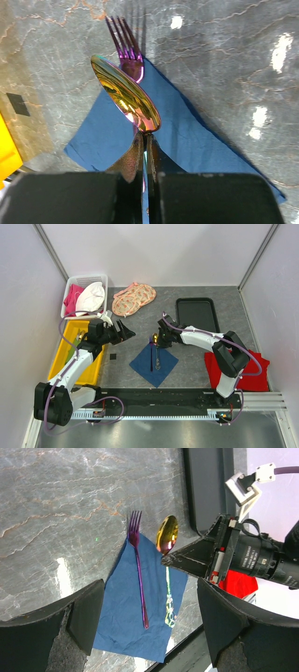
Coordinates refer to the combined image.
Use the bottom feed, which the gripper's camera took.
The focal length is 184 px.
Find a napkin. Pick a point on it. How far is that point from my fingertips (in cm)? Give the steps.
Where the fingertips would meet: pixel (149, 583), depth ≈ 14.9 cm
Napkin: pixel (126, 616), depth ≈ 31.0 cm
Forward = object depth - fingertip depth = 31.0 - 14.9 = 16.1 cm
Right of the fingertips ≈ -4.1 cm
Down from the fingertips ≈ 7.7 cm
Total distance = √(forward² + right² + down²) = √(16.1² + (-4.1)² + 7.7²) = 18.3 cm
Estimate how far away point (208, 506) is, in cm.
49.2
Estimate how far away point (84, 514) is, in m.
0.255
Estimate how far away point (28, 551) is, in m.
0.210
